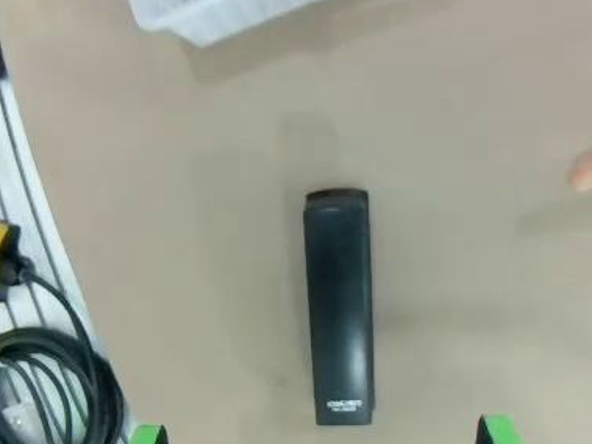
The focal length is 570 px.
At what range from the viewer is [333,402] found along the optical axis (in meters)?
0.264

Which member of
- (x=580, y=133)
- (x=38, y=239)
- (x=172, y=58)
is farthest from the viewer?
(x=38, y=239)

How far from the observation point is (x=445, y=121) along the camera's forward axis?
293 millimetres

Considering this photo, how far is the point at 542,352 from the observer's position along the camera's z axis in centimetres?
28.8

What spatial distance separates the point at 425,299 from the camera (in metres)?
0.295

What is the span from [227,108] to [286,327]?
0.405 feet

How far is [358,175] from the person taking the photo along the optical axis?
0.298m

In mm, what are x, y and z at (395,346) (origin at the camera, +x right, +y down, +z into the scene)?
(54, 67, 297)

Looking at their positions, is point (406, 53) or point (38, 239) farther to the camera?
point (38, 239)

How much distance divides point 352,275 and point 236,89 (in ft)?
0.408

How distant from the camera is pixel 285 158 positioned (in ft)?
0.992

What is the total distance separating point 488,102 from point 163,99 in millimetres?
178

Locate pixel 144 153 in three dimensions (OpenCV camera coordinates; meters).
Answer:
(-0.085, -0.039, 0.311)

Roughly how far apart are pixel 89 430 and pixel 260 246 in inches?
9.96

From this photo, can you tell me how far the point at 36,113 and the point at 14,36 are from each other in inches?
2.24

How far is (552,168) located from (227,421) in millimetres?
230

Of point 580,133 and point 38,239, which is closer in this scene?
point 580,133

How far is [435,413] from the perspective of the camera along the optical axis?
29.5 cm

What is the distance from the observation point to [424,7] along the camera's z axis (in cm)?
29.4

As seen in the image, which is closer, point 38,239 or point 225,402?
point 225,402

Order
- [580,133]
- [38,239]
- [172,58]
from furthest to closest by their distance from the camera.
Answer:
[38,239], [172,58], [580,133]

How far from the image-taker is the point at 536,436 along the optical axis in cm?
28.9

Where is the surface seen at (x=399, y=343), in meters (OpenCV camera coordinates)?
(0.055, 0.065, 0.297)
